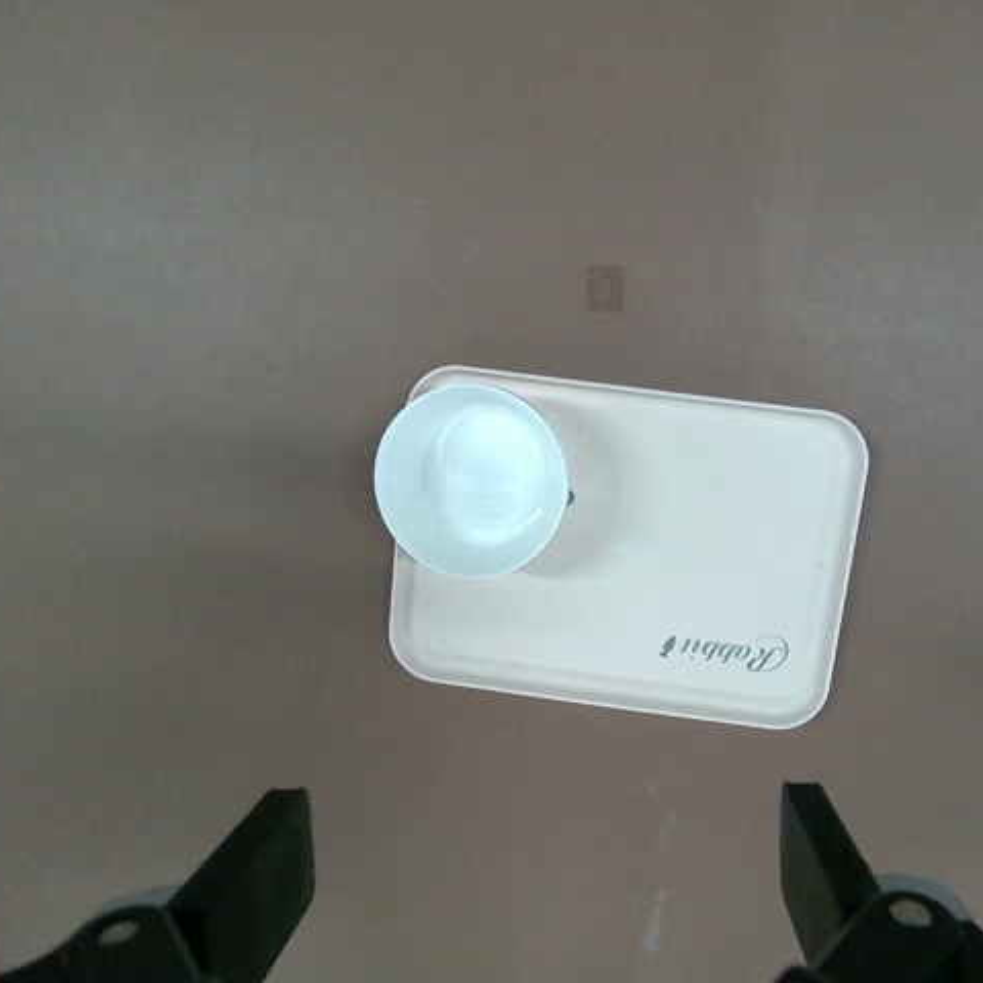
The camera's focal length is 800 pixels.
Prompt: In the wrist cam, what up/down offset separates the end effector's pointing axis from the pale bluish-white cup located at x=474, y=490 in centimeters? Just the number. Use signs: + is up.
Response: +3.7

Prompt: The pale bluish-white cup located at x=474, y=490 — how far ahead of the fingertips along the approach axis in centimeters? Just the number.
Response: 36.8

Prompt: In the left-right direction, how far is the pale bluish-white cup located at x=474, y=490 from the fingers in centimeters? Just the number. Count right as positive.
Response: -7.4

